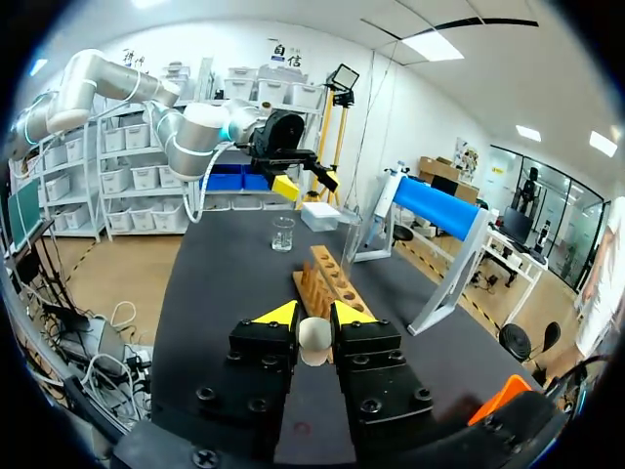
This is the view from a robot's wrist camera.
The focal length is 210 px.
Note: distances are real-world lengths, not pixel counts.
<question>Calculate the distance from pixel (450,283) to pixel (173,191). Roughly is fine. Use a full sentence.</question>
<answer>From pixel (450,283) to pixel (173,191) it is 2.1 m.</answer>
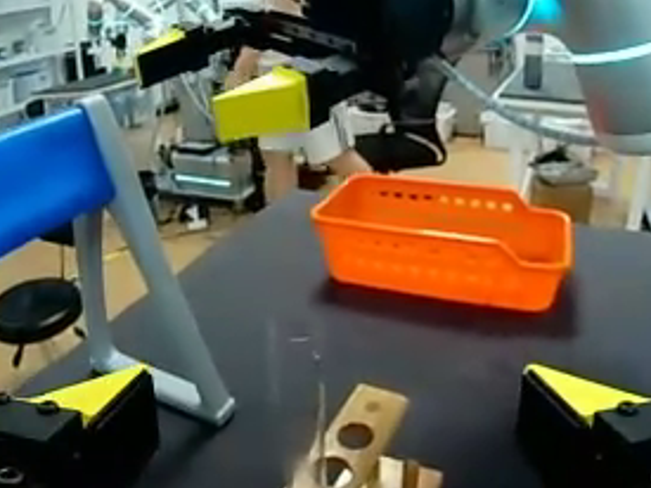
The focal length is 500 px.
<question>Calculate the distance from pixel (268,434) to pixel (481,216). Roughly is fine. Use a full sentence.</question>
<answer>From pixel (268,434) to pixel (481,216) it is 0.4 m.</answer>
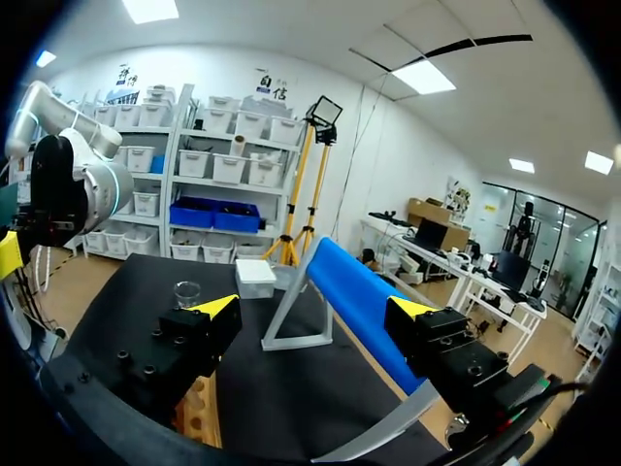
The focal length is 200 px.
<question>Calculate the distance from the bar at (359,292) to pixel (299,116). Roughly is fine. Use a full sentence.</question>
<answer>From the bar at (359,292) to pixel (299,116) it is 2.4 m.</answer>
